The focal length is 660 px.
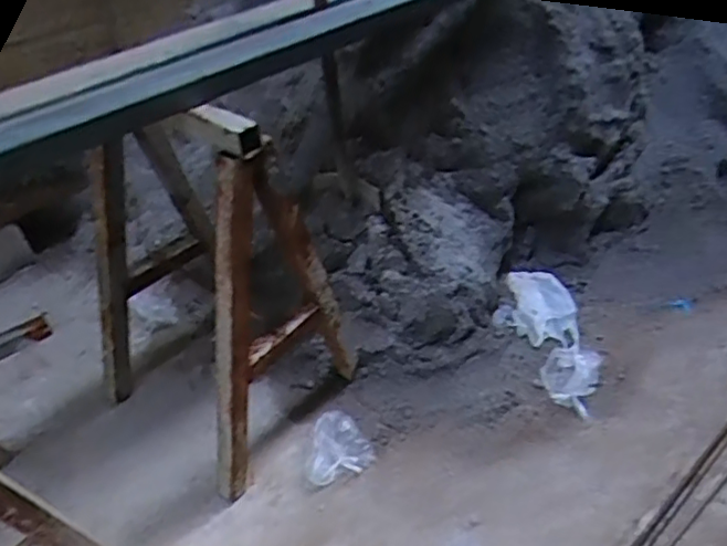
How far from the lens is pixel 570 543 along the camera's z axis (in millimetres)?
1447

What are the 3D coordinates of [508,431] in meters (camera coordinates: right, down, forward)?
(0.365, 0.398, 1.666)

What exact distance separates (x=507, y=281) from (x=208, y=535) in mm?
1065

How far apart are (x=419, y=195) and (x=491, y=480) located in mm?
754

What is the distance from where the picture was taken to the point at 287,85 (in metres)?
1.883

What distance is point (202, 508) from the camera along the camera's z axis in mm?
1520

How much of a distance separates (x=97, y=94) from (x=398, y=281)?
34.63 inches

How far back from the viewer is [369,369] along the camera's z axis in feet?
5.782

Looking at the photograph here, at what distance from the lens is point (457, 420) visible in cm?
168.9

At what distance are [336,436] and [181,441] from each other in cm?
40.3

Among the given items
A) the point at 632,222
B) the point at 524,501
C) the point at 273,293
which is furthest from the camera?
the point at 632,222

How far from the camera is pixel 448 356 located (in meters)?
1.776

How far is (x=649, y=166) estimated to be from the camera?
2.027 meters

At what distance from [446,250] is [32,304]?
1.324 metres

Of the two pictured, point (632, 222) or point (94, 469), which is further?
point (632, 222)

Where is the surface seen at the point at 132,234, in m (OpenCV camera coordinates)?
(-0.763, -0.126, 2.188)

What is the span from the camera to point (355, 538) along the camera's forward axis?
146.2 cm

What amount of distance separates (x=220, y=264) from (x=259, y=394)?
1.758ft

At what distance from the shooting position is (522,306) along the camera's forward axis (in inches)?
75.13

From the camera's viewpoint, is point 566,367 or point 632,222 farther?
point 632,222

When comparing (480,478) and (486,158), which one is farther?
(486,158)

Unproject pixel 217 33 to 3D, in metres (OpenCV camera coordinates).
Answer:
(-0.304, -0.497, 1.378)

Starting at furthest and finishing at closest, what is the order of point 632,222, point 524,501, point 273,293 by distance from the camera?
1. point 632,222
2. point 273,293
3. point 524,501
